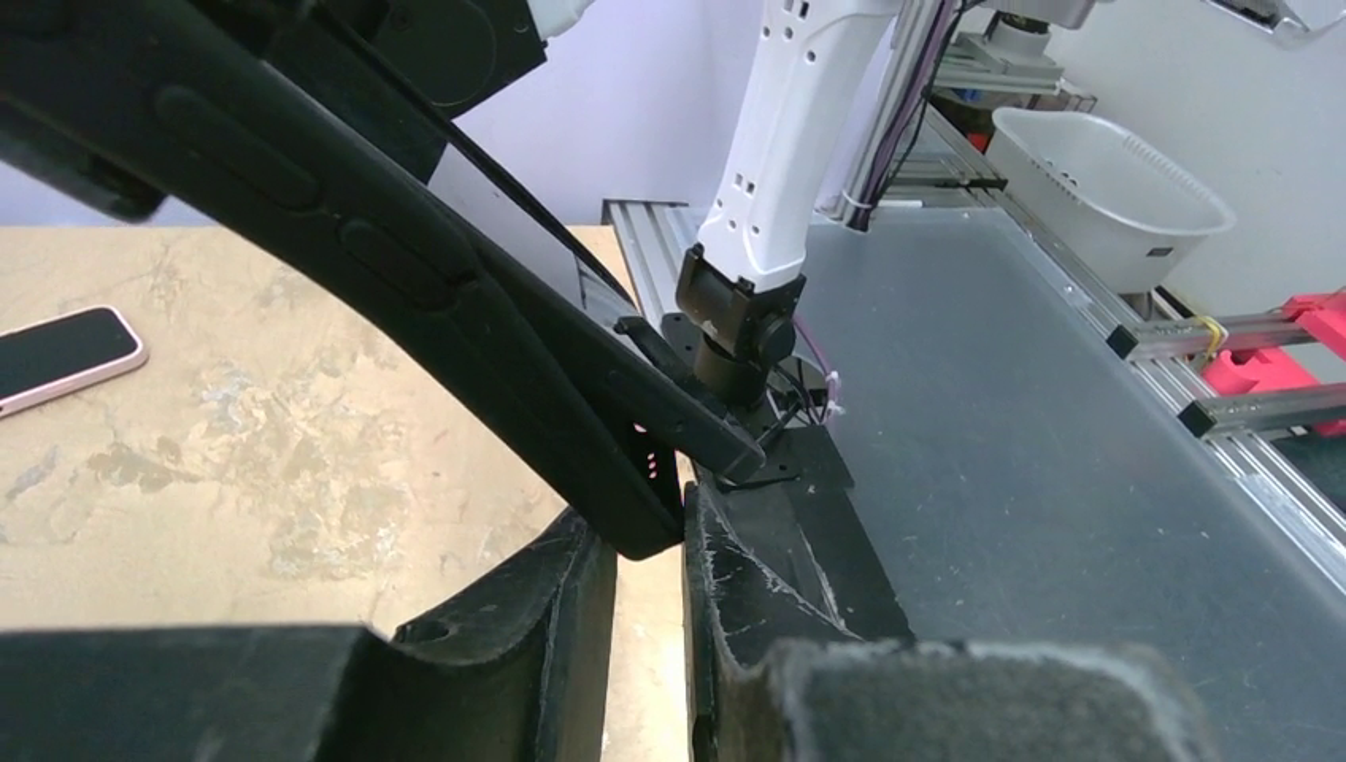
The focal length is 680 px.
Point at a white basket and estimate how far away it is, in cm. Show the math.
Location: (1111, 183)
Endpoints: (1025, 110), (1181, 259)
Size in pixels = √((1181 − 1025)² + (259 − 110)²) = 216 px
Physical size ≈ 35.3 cm
Distance from the camera = focal length × physical size ÷ size in pixels = 680 × 35.3 ÷ 216 = 111.1 cm
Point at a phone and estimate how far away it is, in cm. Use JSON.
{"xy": [56, 353], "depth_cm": 49.8}
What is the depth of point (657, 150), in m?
0.745
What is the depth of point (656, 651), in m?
0.434
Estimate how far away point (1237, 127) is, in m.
2.088
